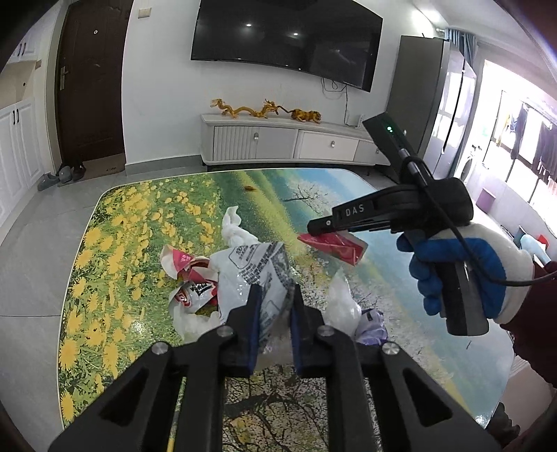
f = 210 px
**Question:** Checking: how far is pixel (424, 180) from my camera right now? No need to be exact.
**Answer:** Roughly 0.13 m.

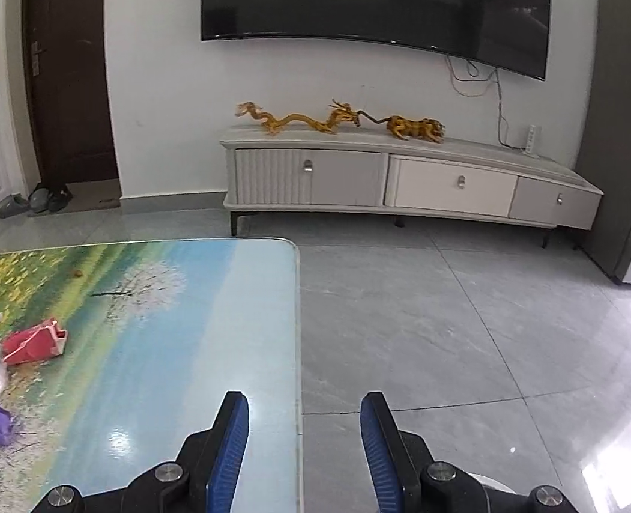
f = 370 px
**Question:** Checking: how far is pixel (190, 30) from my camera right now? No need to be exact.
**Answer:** Roughly 1.33 m.

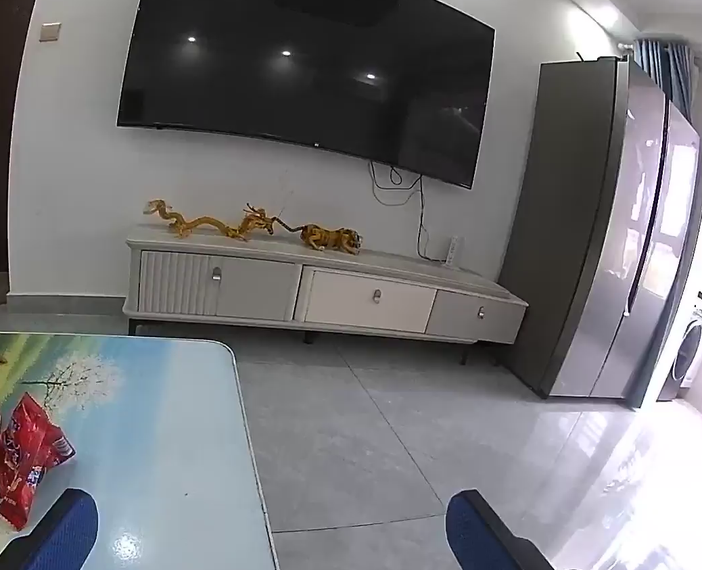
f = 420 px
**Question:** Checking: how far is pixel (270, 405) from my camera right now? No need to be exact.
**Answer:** Roughly 1.25 m.

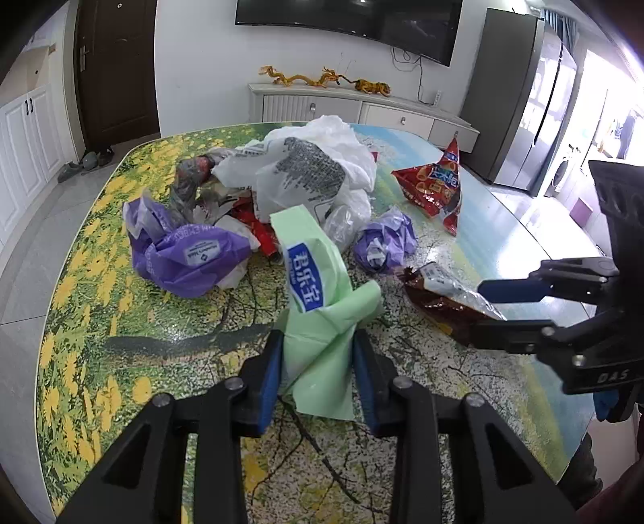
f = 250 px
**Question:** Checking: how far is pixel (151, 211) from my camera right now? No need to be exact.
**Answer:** Roughly 0.12 m.

